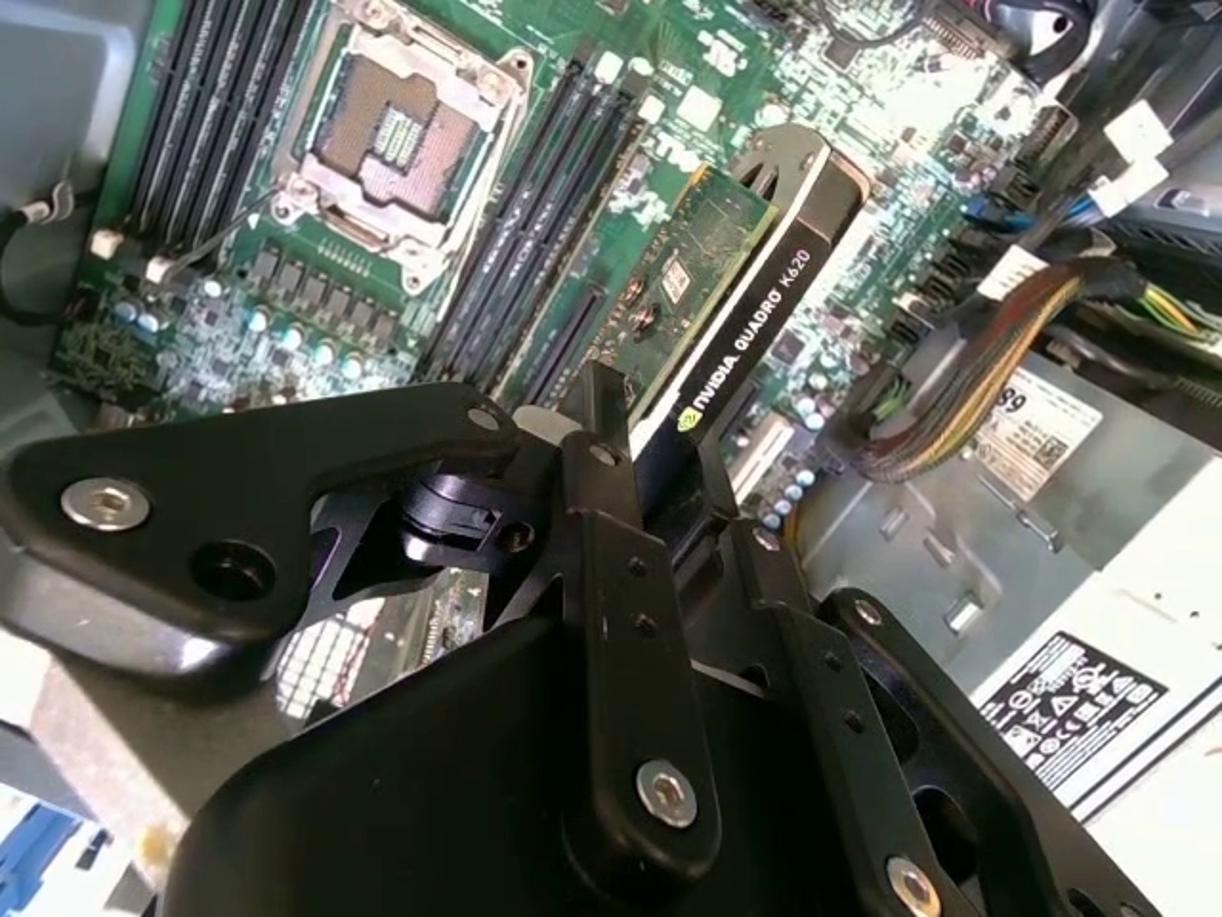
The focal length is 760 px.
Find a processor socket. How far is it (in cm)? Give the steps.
Pixel: (409, 119)
Opposite edges: (299, 111), (493, 181)
Size in the image = √((493 − 299)² + (181 − 111)²) = 206 px
True size ≈ 7.6 cm
Depth = focal length × true size / size in the image = 760 × 7.6 / 206 = 28.0 cm
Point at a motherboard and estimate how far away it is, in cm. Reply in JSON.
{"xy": [363, 195], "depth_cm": 29.2}
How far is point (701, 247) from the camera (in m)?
0.138
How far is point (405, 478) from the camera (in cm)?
9.6
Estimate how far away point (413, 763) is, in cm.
6.2
